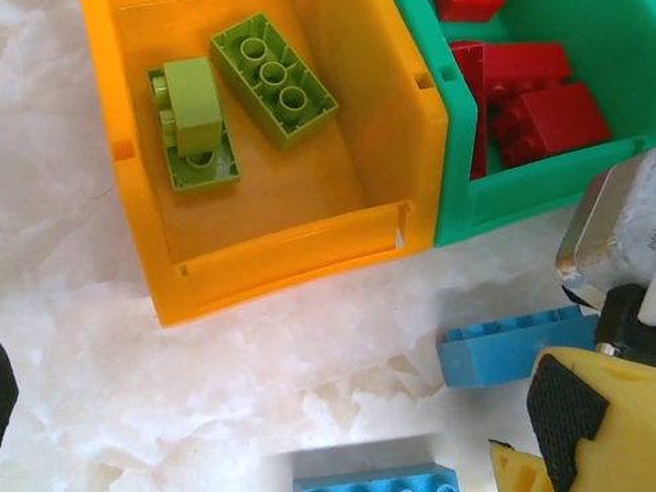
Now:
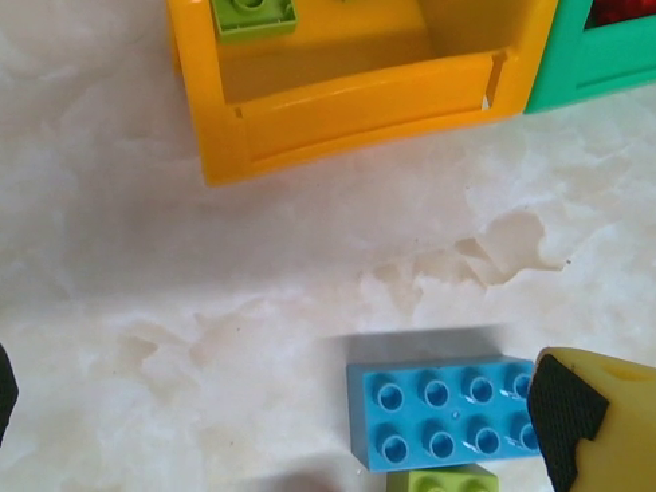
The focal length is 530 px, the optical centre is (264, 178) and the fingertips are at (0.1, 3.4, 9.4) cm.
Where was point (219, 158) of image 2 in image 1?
[169, 307]
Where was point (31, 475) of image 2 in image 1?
out of view
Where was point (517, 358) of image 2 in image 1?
[444, 468]
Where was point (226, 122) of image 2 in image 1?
[173, 279]
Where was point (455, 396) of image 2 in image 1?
out of view
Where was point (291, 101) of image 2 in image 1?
[228, 259]
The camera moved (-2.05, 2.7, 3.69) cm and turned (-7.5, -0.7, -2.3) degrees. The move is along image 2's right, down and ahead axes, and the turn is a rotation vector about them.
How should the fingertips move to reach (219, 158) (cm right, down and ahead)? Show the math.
In image 1: (169, 307)
Lens distortion: small
Without the rotation = (169, 307) rotated by (7.5, 0.7, 2.3) degrees = (174, 232)
Shift in y = 232 - 158 = 74 px
Pixels from centre = 232 - 178 = 54 px
Depth = (focal length * move down - pixels from centre * move ahead) / shift = (530 * 2.7 - 54 * 3.69) / 74 = (1431 - 199.26) / 74 = 1231.74 / 74 = 16.6 cm
Right of the camera = (x - centre x) * depth / focal length = (219 - 264) * 16.6 / 530 = -1.4 cm
Down from the camera = (y - centre y) * depth / focal length = (158 - 178) * 16.6 / 530 = -0.6 cm
Offset = (right, down, depth) - fingertips = (-1.4, -0.6, 16.6) - (0.1, 3.4, 9.4) = (-1.5, -4.0, 7.2) cm
Between the fingers? no
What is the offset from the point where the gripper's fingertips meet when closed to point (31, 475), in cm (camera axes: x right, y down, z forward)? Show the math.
In image 1: out of view, so can't triangulate
Depth by eye: about 17.4 cm
Right of the camera: about -7.8 cm
Down from the camera: about 9.9 cm
Offset = (right, down, depth) - fingertips = (-7.8, 9.9, 17.4) - (0.1, 3.4, 9.4) = (-7.9, 6.5, 8.0) cm
Between the fingers? no
